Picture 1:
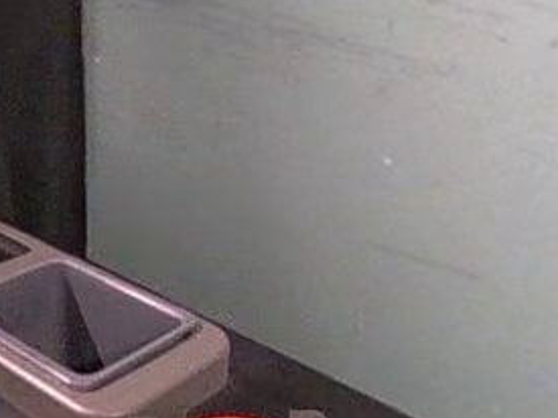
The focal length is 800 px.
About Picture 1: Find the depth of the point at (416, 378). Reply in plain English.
It's roughly 32.9 inches from the lens.
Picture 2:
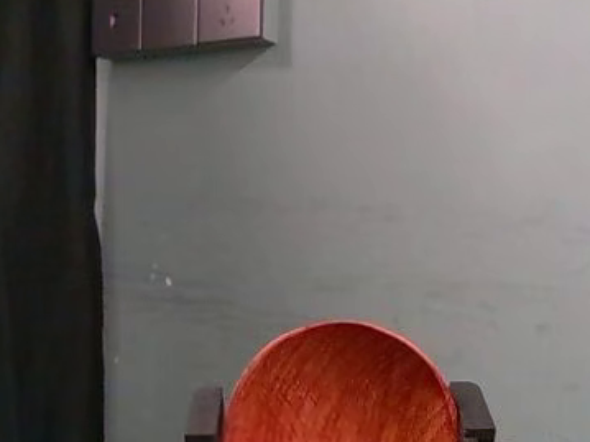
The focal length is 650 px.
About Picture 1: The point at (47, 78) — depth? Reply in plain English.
Its depth is about 37.3 inches.
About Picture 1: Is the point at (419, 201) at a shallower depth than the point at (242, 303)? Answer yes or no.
yes
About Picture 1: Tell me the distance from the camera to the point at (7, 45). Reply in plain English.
36.7 inches.
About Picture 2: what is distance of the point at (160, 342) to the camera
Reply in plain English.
It's about 33.0 inches away.
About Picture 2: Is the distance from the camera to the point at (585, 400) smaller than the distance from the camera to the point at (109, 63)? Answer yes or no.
yes
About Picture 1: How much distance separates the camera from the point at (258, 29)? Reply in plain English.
Approximately 32.3 inches.
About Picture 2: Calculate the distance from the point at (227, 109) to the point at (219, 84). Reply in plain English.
Approximately 1.3 inches.
